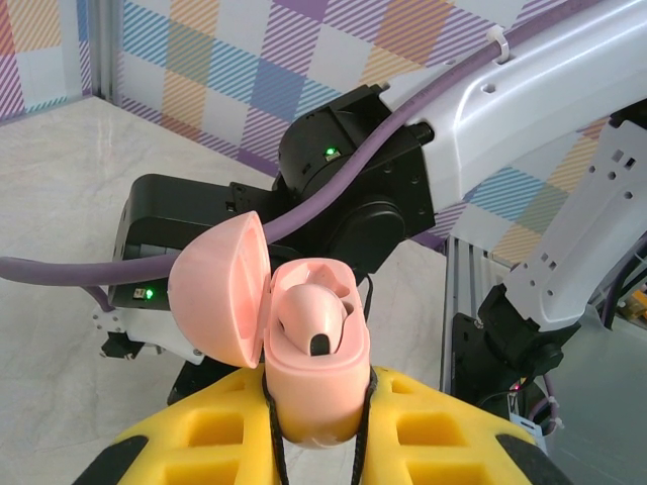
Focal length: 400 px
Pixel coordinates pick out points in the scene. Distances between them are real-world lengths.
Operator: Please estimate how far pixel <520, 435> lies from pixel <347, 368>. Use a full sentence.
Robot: A string stretched from pixel <520, 435> to pixel <347, 368> would measure 2.8 cm.
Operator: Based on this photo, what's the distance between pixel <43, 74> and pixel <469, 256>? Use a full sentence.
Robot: Taking depth into account, pixel <43, 74> and pixel <469, 256> are 79.5 cm apart.
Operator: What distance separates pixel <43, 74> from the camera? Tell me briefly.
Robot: The camera depth at pixel <43, 74> is 65.4 cm.
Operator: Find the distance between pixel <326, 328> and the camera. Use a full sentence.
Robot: The estimated depth of pixel <326, 328> from the camera is 7.0 cm.
